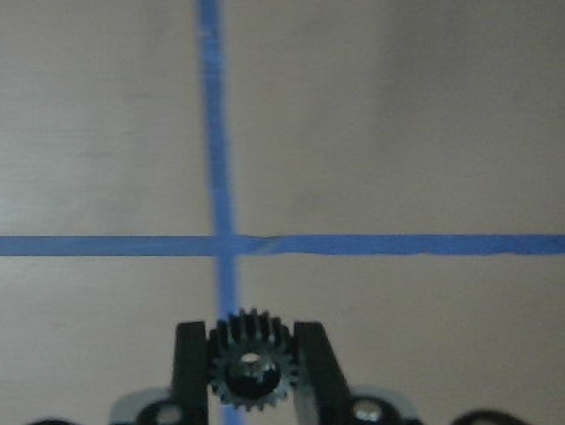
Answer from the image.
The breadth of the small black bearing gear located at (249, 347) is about 19 millimetres.
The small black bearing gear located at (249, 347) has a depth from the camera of 140 millimetres.
